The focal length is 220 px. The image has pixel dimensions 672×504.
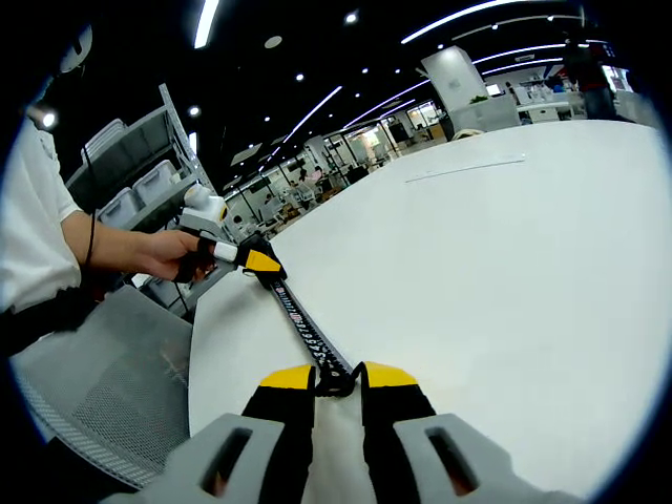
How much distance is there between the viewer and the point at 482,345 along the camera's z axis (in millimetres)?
99

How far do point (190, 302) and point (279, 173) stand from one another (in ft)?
16.485

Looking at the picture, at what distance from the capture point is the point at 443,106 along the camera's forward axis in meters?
3.944

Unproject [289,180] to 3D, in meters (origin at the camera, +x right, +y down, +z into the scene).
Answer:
(-1.270, -2.019, 5.271)

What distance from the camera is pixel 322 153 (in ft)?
17.222

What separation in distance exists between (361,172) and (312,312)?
462.8 centimetres

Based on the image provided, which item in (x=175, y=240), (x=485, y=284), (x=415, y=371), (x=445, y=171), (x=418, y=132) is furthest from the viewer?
(x=418, y=132)

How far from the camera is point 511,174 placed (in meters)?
0.250

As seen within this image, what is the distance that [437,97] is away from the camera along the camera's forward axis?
13.305 ft

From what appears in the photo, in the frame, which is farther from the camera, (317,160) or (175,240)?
(317,160)

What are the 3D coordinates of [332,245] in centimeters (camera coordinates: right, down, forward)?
(-1.2, -2.5, 37.5)

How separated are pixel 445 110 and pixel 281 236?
17.987 ft

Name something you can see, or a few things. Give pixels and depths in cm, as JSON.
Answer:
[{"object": "blade", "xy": [302, 320], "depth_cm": 19.5}]

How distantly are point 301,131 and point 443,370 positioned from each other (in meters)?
6.088

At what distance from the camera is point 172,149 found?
50.71 inches

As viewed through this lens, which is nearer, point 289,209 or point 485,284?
point 485,284

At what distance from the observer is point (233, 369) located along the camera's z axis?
0.641 feet

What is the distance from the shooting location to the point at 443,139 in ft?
14.788
